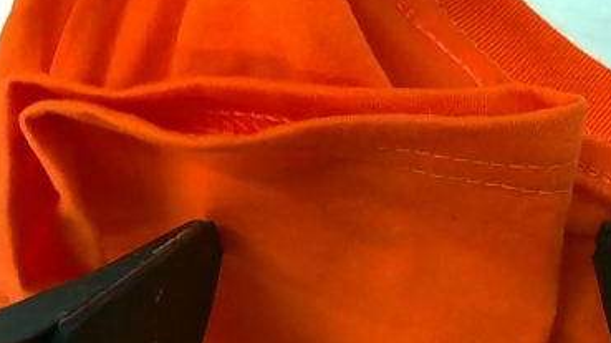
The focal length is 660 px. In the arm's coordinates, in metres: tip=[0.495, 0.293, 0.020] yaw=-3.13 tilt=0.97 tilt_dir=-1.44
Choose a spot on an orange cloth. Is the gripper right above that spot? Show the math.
Orange cloth: pixel (260, 40)
Going straight down, the gripper lands at: (403, 236)
Offset right in the image ≈ -0.028 m
Offset up in the image ≈ 0.042 m
Image right, in the arm's axes = (cos(yaw), sin(yaw)) = (cos(-3.13), sin(-3.13)) = (-1.000, -0.012)
Image up, in the arm's axes = (-sin(yaw), cos(yaw)) = (0.012, -1.000)
Move = offset right × image right + offset up × image up = -0.028 × (-1.000, -0.012) + 0.042 × (0.012, -1.000) = (0.029, -0.042) m
Goal = tip + move = (0.495, 0.293) + (0.029, -0.042) = (0.524, 0.251) m
Distance to move = √(0.029² + (-0.042)²) = 0.051 m
Lined up (within 0.02 m)? 0.051 ≥ 0.02, so no
